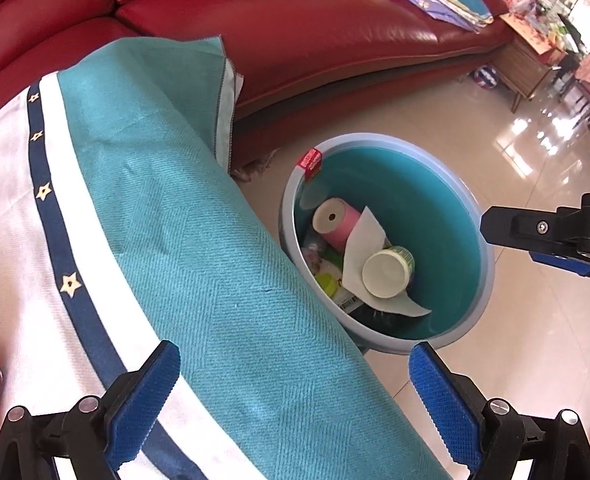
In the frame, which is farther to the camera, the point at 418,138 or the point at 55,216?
the point at 418,138

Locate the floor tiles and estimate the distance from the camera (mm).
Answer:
(533, 166), 1111 mm

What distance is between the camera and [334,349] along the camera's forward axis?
155mm

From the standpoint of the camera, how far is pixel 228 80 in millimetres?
378

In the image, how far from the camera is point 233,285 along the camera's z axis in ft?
0.53

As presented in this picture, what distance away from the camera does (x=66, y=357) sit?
12.6 cm

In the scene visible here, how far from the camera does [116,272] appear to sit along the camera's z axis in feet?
0.50

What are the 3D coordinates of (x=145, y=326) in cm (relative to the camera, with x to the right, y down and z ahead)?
(-8.5, 4.8, 14.4)

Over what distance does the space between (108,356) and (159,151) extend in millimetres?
142

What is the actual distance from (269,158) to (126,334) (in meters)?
0.68

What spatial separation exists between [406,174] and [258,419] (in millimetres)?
315

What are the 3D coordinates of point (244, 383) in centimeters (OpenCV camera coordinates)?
(-2.7, 7.5, 14.0)

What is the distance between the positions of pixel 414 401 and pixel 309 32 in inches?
33.39

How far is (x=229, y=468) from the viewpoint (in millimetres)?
119

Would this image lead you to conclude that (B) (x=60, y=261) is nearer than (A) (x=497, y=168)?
Yes

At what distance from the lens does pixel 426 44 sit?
61.9cm

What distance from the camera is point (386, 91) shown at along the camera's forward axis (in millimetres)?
758

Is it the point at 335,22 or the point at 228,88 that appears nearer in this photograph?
the point at 228,88
